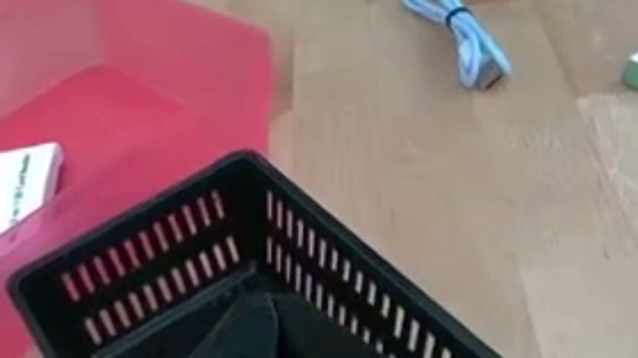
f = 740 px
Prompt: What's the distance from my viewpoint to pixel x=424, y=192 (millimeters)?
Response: 356mm

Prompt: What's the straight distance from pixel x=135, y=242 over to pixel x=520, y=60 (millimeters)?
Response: 246mm

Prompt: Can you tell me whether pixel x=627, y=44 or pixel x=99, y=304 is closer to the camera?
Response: pixel x=99, y=304

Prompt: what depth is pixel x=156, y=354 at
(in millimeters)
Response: 294mm

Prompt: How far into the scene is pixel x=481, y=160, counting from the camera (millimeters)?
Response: 370mm

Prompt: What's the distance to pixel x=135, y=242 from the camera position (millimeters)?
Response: 287mm

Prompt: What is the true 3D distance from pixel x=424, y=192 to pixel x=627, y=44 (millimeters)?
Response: 157mm

